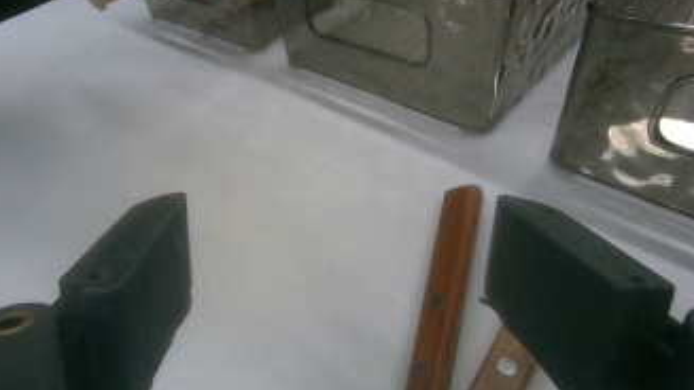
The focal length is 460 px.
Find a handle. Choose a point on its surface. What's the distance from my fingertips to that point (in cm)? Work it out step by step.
Where the fingertips would meet: pixel (333, 217), depth ≈ 11.2 cm
Handle: pixel (429, 376), depth ≈ 14.7 cm
Ahead = object depth - fingertip depth = 14.7 - 11.2 = 3.5 cm
Right of the fingertips ≈ 3.4 cm
Down from the fingertips ≈ 5.3 cm
Total distance = √(ahead² + right² + down²) = √(3.5² + 3.4² + 5.3²) = 7.2 cm
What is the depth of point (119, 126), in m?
0.30
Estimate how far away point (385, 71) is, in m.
0.26
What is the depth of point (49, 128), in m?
0.32
